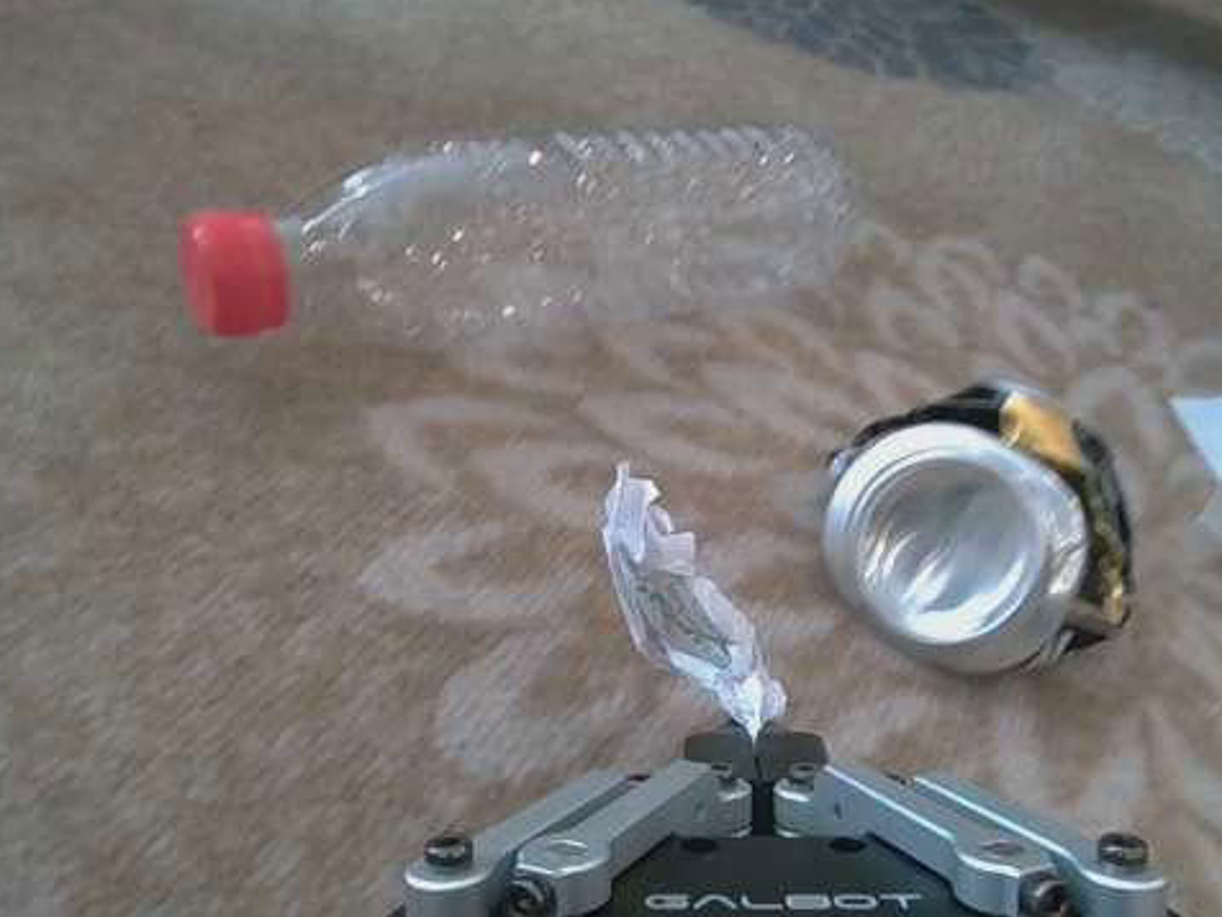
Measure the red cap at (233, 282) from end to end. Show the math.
Physical span ~ 3.1 cm
Edge pixels: (233, 211), (233, 335)
Span in pixels = 335 - 211 = 124 px
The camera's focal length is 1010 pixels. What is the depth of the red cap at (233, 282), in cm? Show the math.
Depth = focal length * physical span / span in pixels = 1010 * 3.1 / 124 = 25.2 cm
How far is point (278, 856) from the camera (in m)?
0.186
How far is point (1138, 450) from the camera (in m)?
0.381
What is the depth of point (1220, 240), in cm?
59.3
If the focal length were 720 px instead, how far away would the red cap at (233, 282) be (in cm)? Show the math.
Depth = focal length * physical span / span in pixels = 720 * 3.1 / 124 = 18.0 cm
